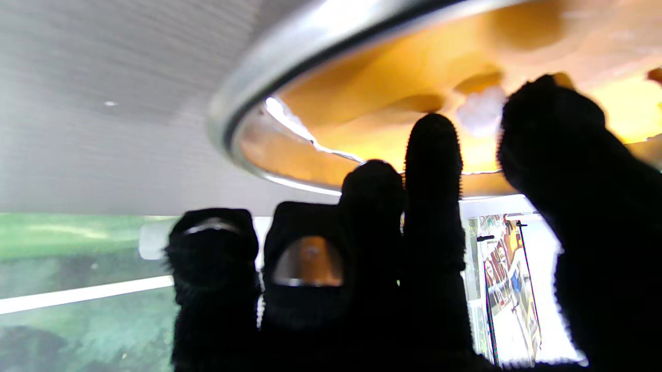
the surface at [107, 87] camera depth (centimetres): 7.3
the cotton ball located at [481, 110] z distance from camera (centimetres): 8.4
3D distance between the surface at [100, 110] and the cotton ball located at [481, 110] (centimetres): 11.4
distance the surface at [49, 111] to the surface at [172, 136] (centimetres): 3.4
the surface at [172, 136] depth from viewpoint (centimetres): 10.8
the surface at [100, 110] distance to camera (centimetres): 8.3
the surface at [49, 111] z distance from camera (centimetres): 8.0
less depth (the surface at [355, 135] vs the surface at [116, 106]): surface at [116, 106]
